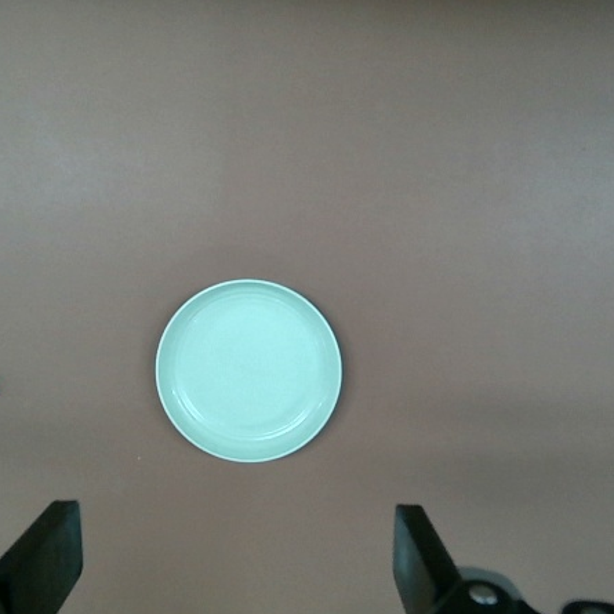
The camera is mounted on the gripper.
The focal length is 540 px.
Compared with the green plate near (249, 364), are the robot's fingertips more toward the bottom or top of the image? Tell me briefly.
The robot's fingertips are closer to the bottom edge than the green plate near (249, 364).
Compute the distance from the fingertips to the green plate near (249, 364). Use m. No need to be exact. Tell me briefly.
Close to 0.43 m.
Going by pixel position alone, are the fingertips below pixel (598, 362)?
Yes.
